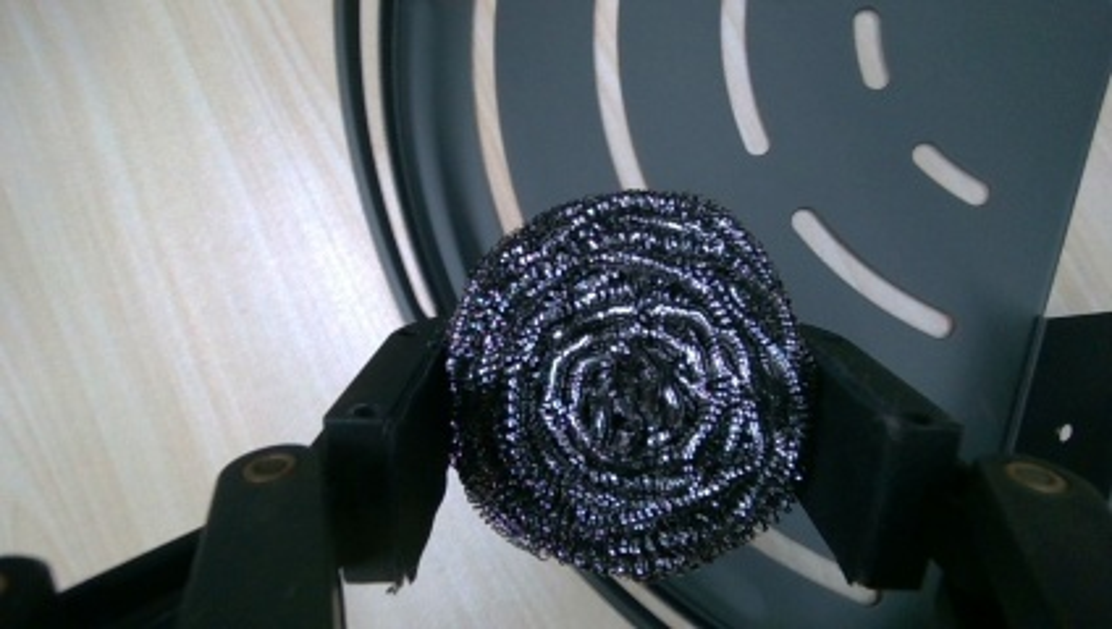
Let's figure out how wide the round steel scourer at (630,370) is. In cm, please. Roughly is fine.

It measures about 5 centimeters.

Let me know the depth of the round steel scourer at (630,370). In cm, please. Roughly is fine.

That's 7 centimeters.

